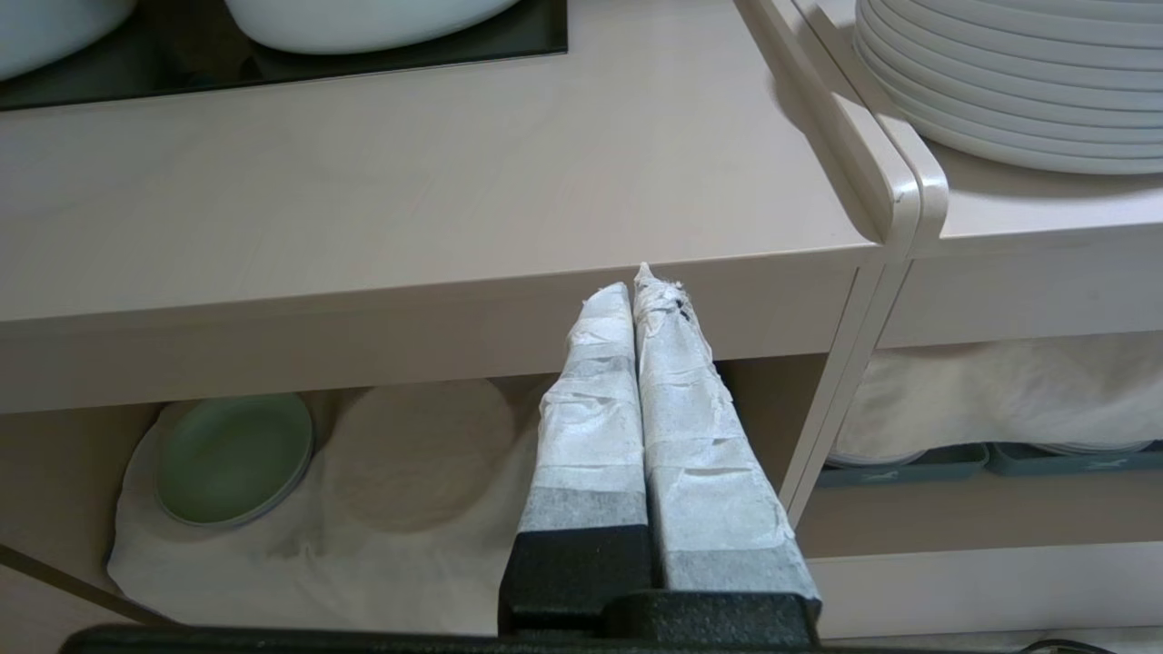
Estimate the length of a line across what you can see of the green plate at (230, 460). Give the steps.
Physical size ≈ 19.4 cm
Edge pixels: (158, 466), (310, 455)
Size in the image = √((310 - 158)² + (466 - 455)²) = 152 px
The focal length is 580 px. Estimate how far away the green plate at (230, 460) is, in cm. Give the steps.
Distance = focal length × physical size / size in the image = 580 × 19.4 / 152 = 74.0 cm
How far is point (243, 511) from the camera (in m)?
0.674
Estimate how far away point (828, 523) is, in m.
0.653
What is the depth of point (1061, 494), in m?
0.656
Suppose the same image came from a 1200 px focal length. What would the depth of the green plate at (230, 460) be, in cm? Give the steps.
Distance = focal length × physical size / size in the image = 1200 × 19.4 / 152 = 153.2 cm
